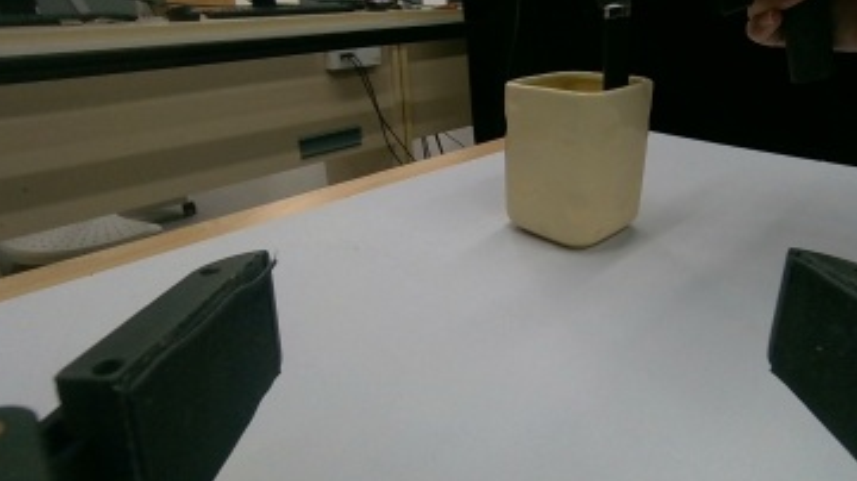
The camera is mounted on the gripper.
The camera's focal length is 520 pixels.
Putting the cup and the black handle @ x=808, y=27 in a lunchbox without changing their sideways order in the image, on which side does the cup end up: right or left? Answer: left
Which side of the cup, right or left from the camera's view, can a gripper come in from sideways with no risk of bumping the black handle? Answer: left
